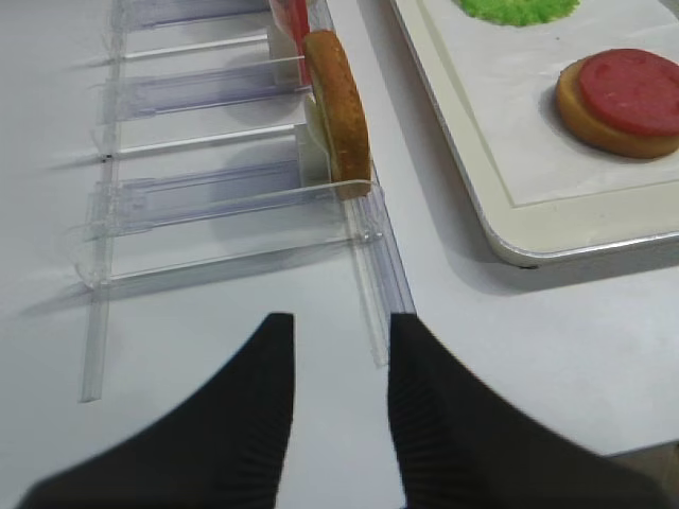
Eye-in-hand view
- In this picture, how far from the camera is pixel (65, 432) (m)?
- Around 0.268 m.
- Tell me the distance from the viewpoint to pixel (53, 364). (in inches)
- Around 11.3 in.
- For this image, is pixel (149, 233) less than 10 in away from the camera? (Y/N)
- N.
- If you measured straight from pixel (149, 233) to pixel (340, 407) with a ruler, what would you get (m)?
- Around 0.165 m.
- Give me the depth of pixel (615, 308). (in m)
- Around 0.297 m.
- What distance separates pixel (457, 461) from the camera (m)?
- Around 0.063 m.
